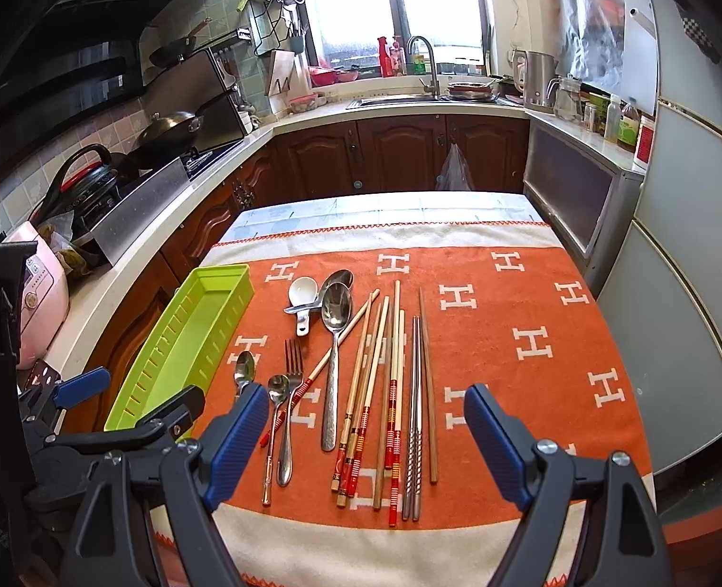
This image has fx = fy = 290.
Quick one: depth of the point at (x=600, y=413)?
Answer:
The depth is 0.207 meters.
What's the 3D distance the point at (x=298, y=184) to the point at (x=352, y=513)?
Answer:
Roughly 1.274 meters.
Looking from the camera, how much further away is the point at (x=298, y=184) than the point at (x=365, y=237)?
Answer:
Approximately 0.756 meters.
